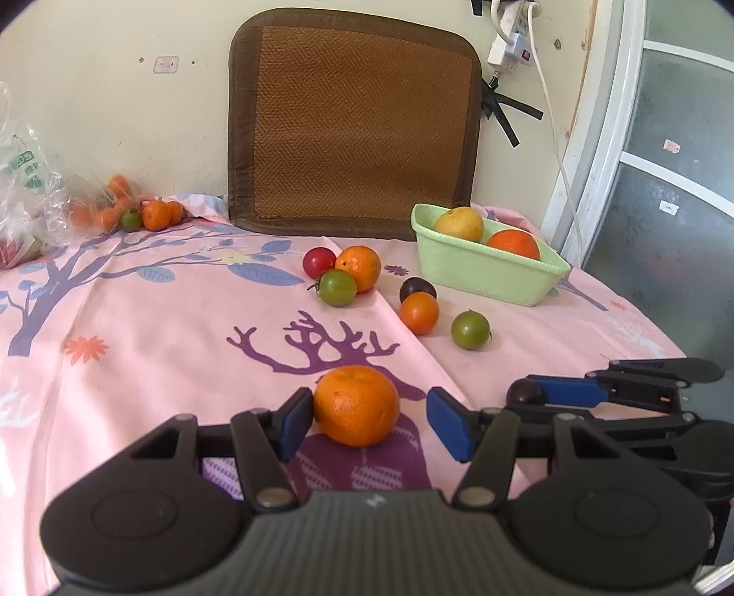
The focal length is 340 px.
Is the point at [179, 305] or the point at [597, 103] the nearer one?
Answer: point at [179, 305]
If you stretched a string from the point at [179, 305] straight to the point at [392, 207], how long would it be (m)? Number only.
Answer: 0.373
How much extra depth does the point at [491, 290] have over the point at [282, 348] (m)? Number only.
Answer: 0.121
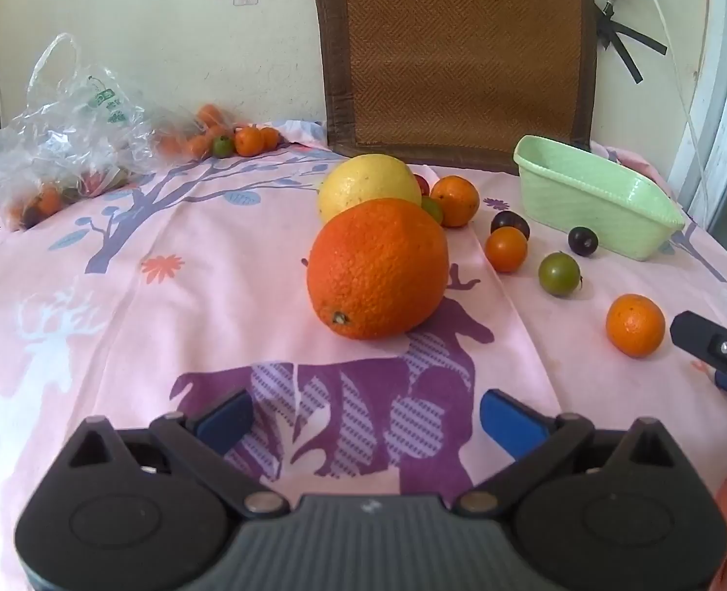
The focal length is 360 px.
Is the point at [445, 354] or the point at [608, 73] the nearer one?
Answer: point at [445, 354]
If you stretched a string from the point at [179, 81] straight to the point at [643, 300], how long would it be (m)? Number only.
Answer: 0.578
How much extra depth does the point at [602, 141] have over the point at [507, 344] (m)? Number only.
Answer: 0.283
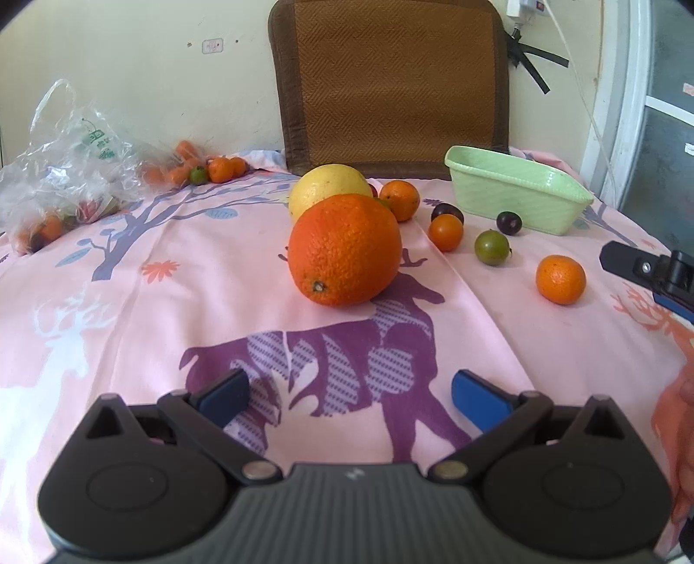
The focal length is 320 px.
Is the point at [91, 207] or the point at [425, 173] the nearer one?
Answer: point at [91, 207]
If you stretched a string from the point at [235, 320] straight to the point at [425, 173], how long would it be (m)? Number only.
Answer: 0.367
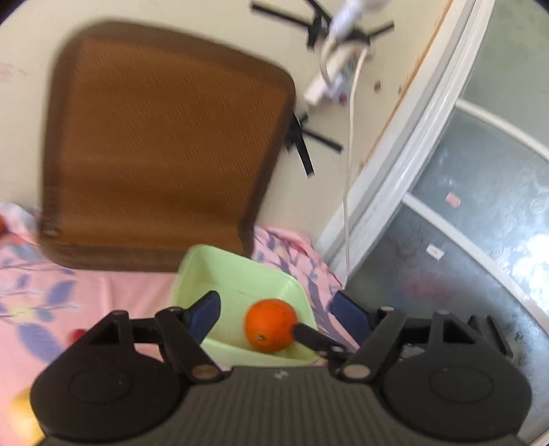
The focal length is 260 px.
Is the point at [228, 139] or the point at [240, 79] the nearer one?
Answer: point at [240, 79]
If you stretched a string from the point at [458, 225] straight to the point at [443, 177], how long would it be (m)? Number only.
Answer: 0.113
